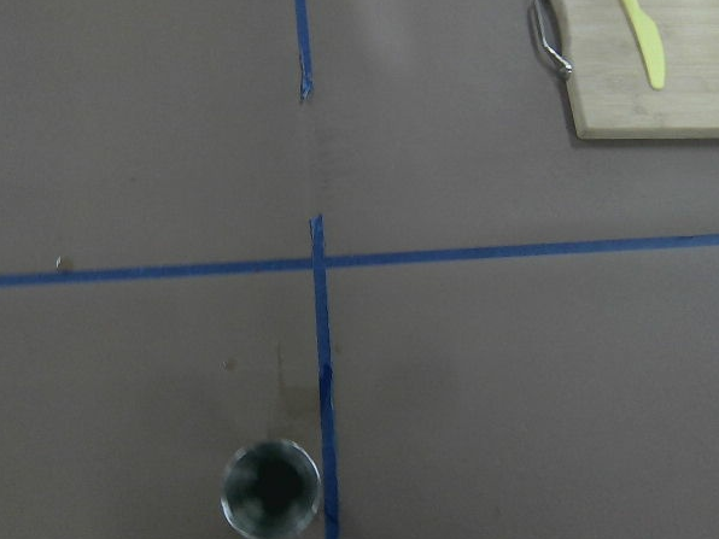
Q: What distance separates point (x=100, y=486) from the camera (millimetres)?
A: Point (x=100, y=486) sits about 379 mm away.
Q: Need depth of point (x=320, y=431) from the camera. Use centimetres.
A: The camera is 39.8 cm from point (x=320, y=431).
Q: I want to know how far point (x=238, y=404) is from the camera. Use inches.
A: The depth is 15.7 in.
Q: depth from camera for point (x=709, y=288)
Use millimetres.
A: Roughly 449 mm.
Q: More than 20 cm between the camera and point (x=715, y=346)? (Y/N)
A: Y
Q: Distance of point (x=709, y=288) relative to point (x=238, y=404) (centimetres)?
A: About 38.1 cm apart.
